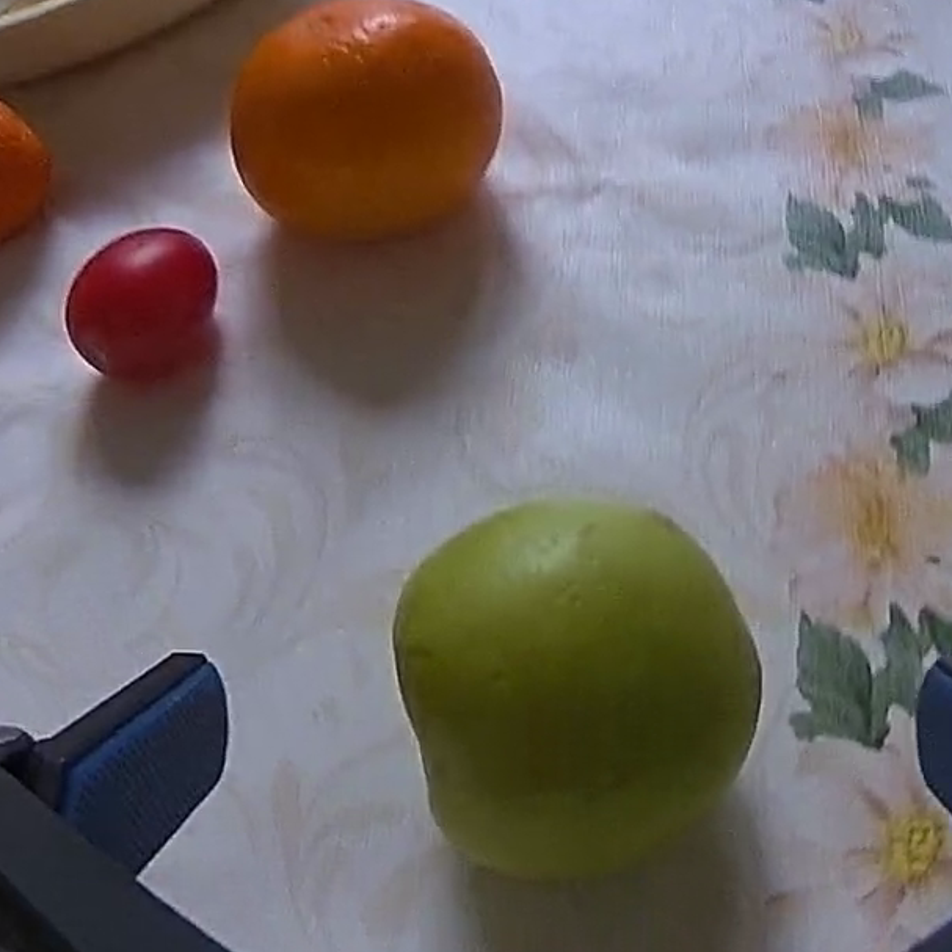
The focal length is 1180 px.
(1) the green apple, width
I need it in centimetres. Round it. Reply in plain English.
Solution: About 4 cm across.
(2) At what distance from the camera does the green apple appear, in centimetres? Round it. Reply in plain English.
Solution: 13 cm, roughly.
